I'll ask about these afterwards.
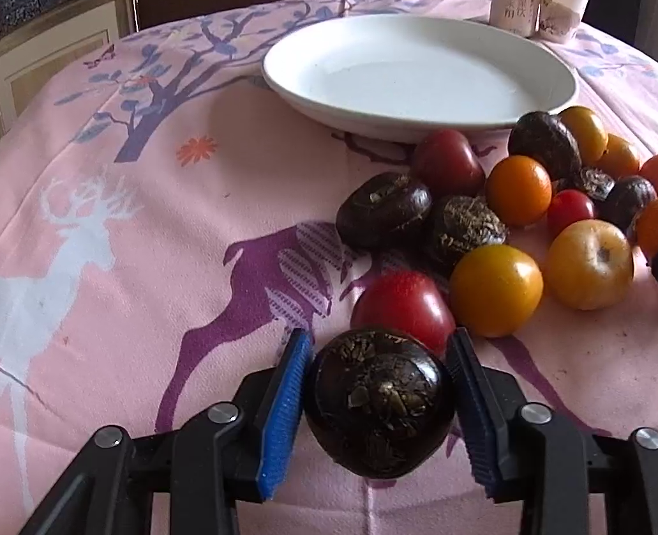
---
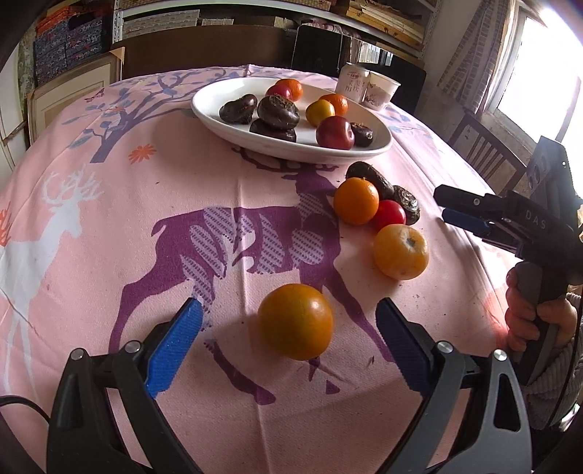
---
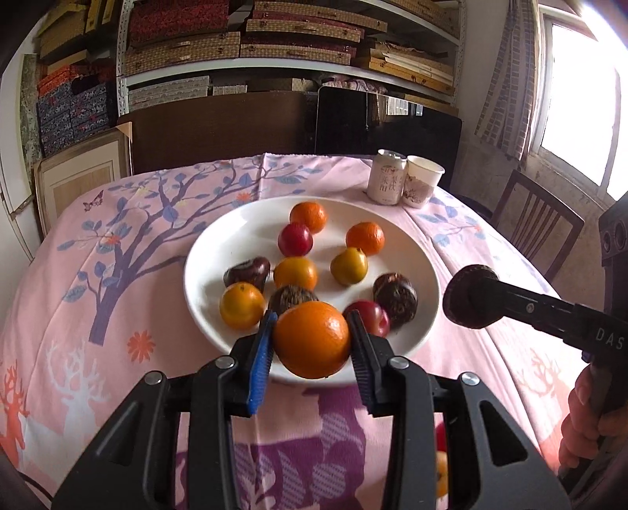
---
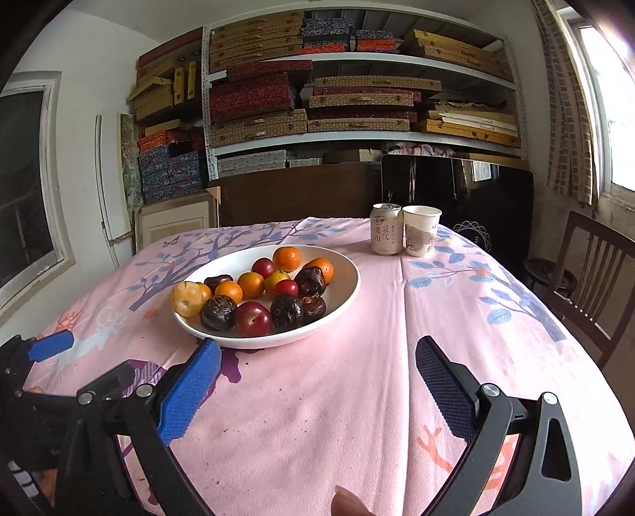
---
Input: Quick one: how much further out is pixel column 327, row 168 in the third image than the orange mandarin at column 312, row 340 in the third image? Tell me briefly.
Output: About 42.0 cm further away.
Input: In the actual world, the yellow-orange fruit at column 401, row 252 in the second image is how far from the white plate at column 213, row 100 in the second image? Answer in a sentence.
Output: I'd say 28.4 cm.
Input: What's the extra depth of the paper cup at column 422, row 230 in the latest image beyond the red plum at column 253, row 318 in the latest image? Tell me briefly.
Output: Close to 16.1 cm.
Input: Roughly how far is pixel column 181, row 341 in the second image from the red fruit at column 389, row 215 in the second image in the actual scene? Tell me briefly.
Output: ~16.5 cm
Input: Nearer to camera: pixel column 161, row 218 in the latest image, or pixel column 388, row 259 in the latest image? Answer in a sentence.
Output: The nearer one is pixel column 388, row 259 in the latest image.
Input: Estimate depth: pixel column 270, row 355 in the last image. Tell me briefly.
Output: Around 24.2 cm.
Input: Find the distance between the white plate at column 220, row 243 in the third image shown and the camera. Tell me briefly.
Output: 25.9 cm from the camera.
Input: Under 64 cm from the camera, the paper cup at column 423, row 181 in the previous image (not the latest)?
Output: yes
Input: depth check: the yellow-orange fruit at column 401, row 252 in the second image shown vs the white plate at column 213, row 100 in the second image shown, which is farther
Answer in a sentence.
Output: The white plate is further away.
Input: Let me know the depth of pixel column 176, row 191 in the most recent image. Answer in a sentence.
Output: Pixel column 176, row 191 in the most recent image sits about 130.8 cm away.
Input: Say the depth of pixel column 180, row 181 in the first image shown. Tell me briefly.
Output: About 24.2 cm.
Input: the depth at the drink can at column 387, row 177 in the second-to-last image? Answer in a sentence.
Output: It's 38.2 cm away.
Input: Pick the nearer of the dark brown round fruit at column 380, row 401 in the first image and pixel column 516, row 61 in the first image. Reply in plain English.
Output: Going with the dark brown round fruit at column 380, row 401 in the first image.
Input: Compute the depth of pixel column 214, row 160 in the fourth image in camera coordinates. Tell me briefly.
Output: Roughly 118.8 cm.
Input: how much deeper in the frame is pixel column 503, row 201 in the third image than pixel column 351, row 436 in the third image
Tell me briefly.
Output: Approximately 51.7 cm.
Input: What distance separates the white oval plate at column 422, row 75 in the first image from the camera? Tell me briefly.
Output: About 30.7 cm.
